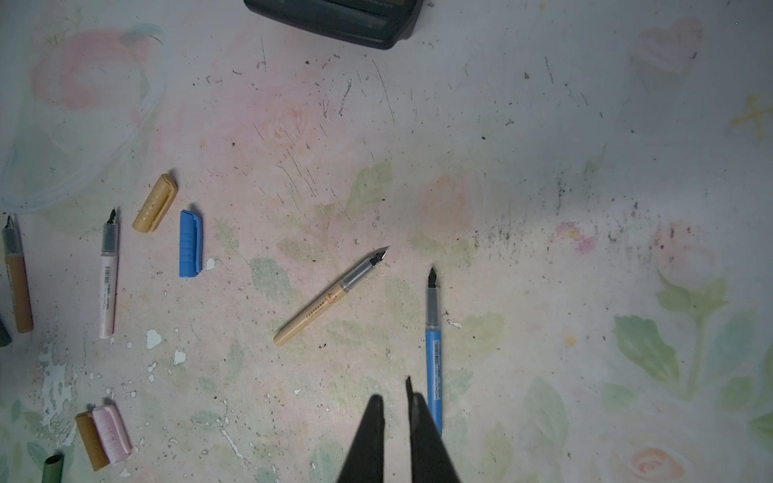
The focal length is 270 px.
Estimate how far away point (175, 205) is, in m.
0.263
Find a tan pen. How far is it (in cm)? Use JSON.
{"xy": [339, 289], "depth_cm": 22.0}
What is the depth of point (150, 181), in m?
0.269
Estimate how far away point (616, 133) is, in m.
0.187
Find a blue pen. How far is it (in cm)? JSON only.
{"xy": [433, 326], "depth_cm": 20.7}
